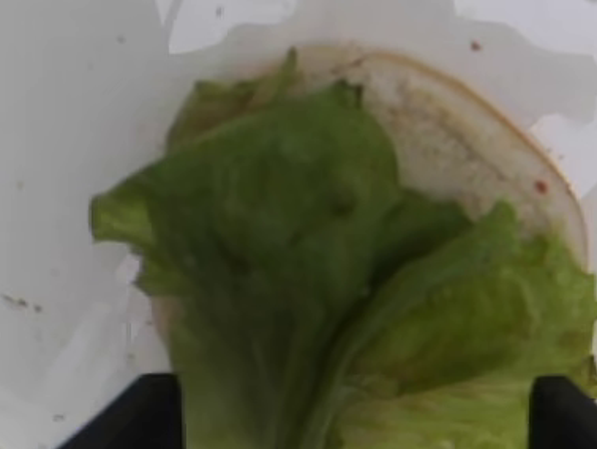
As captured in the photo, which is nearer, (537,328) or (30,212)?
(537,328)

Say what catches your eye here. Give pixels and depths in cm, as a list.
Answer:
- light-green lettuce (354, 343): 13.0 cm

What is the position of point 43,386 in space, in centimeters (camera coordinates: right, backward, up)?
(-6.1, -19.2, -3.9)

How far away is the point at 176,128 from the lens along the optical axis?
6.13 inches

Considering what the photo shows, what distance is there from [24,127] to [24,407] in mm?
72

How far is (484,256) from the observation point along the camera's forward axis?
0.436 ft

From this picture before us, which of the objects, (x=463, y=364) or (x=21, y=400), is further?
(x=21, y=400)

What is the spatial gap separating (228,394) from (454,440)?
0.163 feet

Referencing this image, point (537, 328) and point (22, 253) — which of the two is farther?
point (22, 253)

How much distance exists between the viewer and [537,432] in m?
0.110

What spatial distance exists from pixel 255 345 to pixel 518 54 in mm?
75

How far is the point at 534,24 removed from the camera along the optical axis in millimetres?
145

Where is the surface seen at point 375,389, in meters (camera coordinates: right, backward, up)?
(0.015, -0.148, -0.032)

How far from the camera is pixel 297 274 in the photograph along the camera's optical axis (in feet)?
0.418

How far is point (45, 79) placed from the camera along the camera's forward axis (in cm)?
15.9

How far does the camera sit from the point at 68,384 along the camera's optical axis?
0.625ft

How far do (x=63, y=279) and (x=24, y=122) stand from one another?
36 mm

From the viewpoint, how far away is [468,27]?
0.146 m
